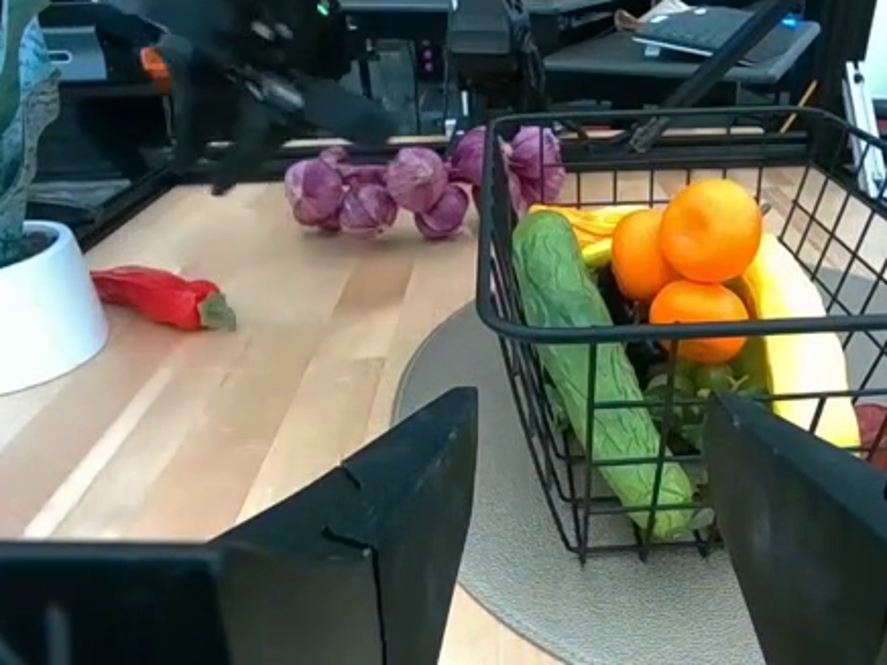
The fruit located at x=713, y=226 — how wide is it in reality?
Close to 4.4 cm.
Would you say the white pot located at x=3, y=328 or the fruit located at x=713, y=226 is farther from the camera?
It's the white pot.
